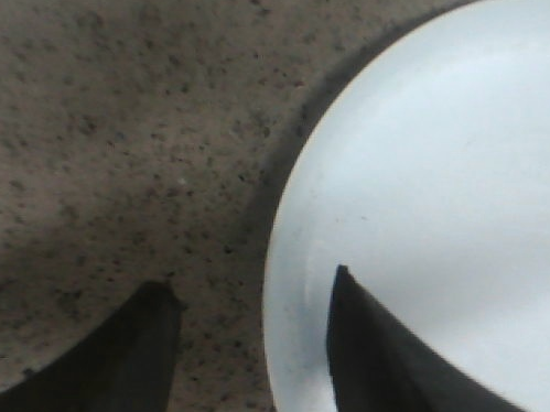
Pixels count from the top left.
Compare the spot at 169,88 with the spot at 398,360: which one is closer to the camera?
the spot at 398,360

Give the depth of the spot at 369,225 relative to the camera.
approximately 6.5 in

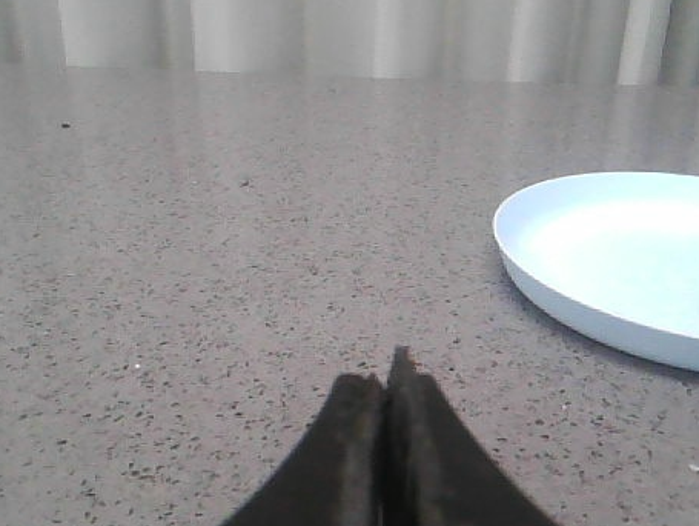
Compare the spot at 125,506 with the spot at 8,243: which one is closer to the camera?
the spot at 125,506

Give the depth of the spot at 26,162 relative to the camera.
approximately 19.1 in

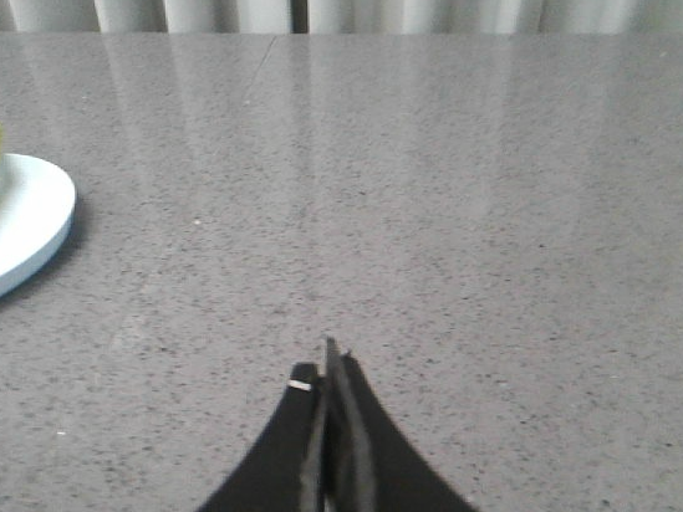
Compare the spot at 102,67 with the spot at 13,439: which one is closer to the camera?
the spot at 13,439

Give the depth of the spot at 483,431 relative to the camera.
approximately 10.9 in

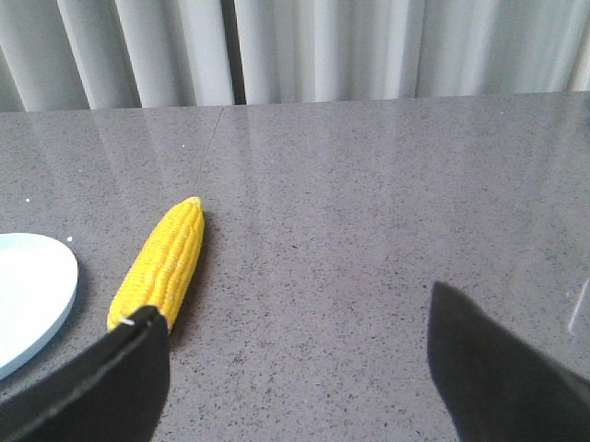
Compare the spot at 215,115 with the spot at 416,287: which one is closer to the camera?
the spot at 416,287

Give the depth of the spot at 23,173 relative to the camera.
approximately 22.8 in

